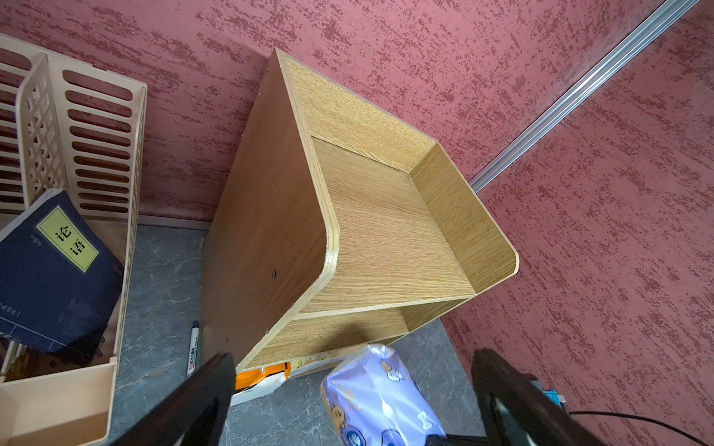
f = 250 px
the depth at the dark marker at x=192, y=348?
~16.0 inches

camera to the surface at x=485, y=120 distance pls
~24.8 inches

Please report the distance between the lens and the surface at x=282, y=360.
~12.4 inches

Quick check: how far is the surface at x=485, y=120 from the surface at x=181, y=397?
~28.9 inches

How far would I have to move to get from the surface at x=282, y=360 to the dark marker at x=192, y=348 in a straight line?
~7.7 inches

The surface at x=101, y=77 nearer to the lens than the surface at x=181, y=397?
no

